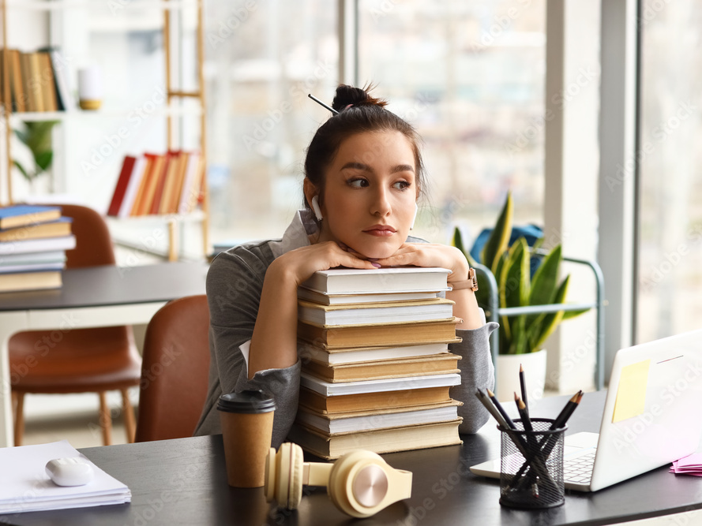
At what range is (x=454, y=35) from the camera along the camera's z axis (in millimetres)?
3790

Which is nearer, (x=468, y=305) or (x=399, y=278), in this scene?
(x=399, y=278)

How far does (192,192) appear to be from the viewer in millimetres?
4330

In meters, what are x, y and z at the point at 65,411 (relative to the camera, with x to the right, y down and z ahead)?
(-1.33, 0.69, 4.21)

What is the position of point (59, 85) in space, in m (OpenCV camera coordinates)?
(-1.31, -0.80, 4.07)

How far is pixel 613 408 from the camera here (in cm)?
111

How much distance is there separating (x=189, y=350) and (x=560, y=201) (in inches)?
71.7

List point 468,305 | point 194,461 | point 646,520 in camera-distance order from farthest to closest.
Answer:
point 468,305
point 194,461
point 646,520

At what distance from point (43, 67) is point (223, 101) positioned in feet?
3.69

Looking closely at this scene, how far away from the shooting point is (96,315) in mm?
2664

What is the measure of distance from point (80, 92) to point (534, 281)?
7.80 ft

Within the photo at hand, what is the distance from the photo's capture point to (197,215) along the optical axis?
439cm

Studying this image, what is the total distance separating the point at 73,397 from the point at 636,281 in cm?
266

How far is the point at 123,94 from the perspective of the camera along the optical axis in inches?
222

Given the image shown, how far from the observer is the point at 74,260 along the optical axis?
340 cm

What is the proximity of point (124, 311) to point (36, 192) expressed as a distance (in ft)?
11.6

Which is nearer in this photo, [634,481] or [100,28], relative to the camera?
[634,481]

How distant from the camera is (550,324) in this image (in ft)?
9.41

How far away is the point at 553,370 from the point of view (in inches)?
135

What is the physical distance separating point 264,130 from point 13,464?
12.2 feet

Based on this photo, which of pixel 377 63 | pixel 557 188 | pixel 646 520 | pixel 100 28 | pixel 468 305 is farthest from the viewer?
pixel 100 28

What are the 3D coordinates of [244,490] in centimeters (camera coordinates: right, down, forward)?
(-13, 29, 115)

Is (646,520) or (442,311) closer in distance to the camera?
(646,520)
